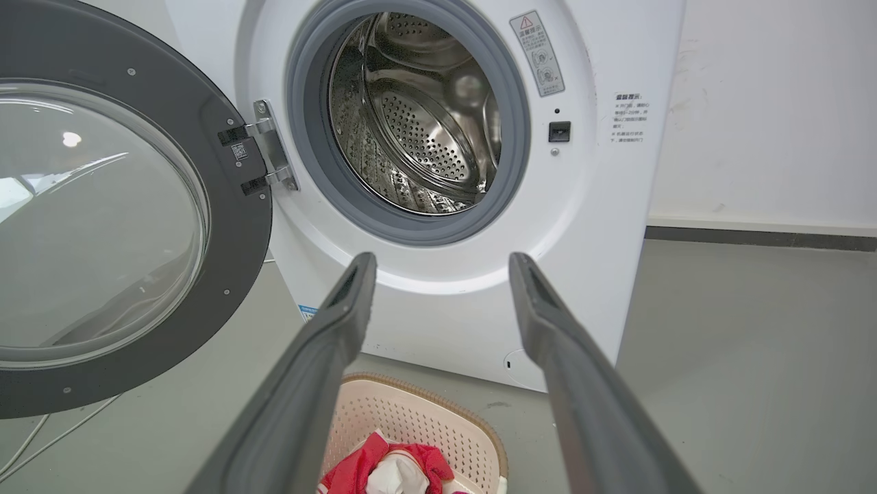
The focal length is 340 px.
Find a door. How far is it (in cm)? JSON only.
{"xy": [233, 226], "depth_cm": 48.4}
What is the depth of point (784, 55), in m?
0.667
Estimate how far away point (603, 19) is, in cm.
29.5
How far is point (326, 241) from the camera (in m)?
0.594
